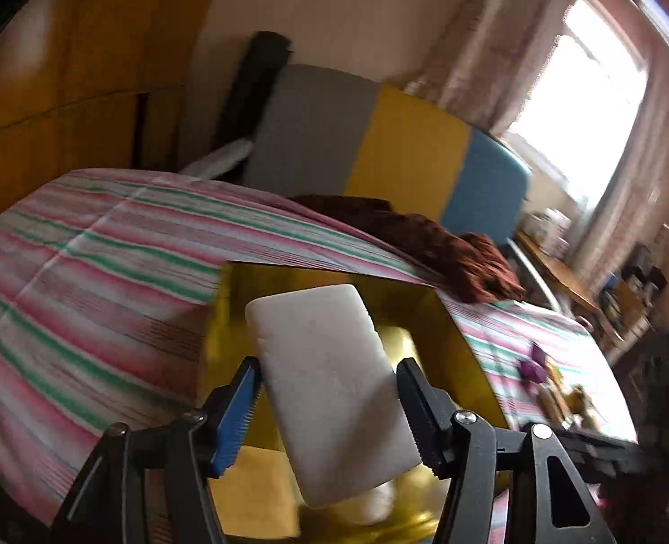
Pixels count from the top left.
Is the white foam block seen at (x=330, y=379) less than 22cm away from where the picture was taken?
yes
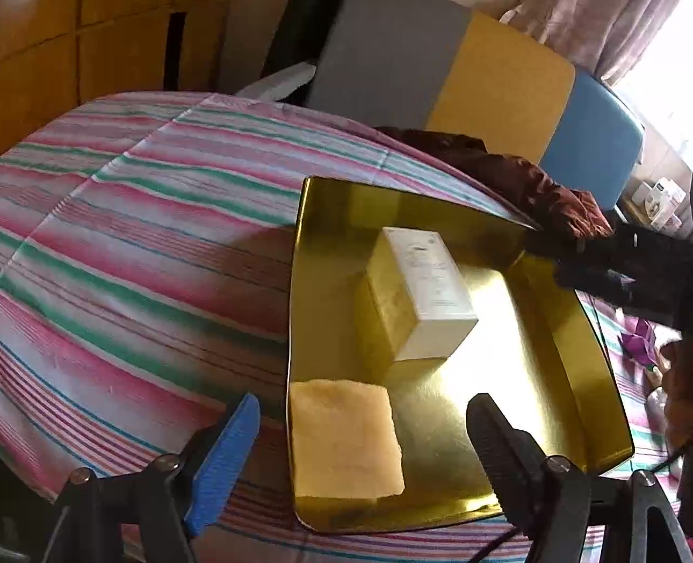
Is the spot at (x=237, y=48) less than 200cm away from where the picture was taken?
yes
